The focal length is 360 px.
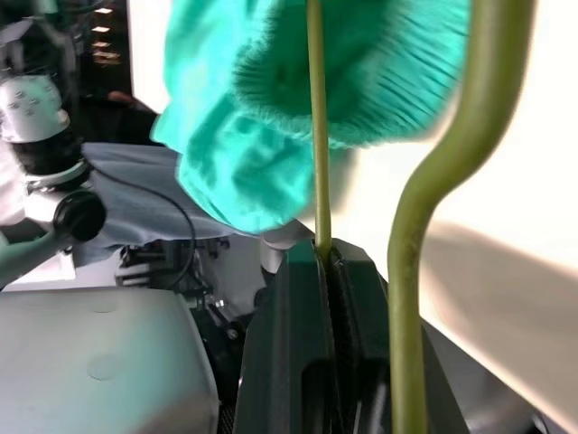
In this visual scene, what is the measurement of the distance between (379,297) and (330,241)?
23 millimetres

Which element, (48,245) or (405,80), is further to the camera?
(48,245)

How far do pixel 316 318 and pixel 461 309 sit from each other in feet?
0.280

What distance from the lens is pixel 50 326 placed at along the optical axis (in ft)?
0.832

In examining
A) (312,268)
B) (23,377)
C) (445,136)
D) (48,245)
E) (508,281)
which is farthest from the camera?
(48,245)

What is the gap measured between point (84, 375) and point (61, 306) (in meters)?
0.078

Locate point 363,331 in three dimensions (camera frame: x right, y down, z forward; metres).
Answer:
(0.013, 0.019, 0.061)

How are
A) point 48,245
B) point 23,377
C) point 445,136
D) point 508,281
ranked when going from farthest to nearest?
point 48,245 > point 23,377 > point 508,281 > point 445,136

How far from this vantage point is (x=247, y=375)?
6.2cm

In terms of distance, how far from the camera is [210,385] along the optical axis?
242mm

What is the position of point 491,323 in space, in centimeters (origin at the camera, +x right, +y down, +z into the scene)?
(6.8, 3.5, 11.8)

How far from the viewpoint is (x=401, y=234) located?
5.4cm

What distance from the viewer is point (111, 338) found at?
0.250m

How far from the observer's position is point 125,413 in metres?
0.207

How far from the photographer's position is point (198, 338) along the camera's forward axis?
10.72 inches

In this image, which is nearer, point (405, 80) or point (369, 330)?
point (369, 330)

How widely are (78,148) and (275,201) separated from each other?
0.324 meters

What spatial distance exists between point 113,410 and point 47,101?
0.962 feet

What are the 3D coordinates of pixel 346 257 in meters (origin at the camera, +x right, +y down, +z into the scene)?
(0.013, 0.008, 0.077)

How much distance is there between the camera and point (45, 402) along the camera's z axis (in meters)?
0.202

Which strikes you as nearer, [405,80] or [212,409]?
[405,80]

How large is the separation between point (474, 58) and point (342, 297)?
4.5 centimetres

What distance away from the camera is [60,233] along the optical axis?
397 millimetres
